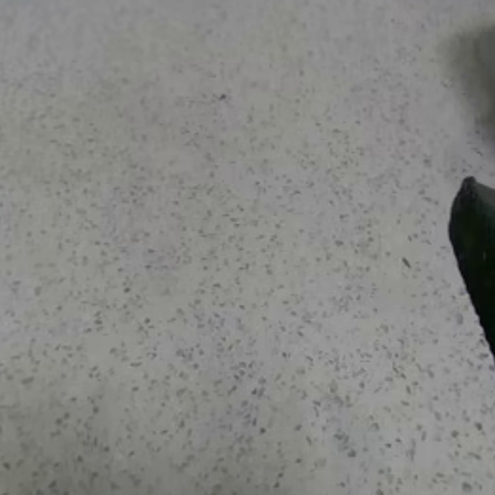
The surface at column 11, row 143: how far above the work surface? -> It's 0.0 cm up.
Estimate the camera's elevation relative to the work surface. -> The camera is at 25.9 cm.
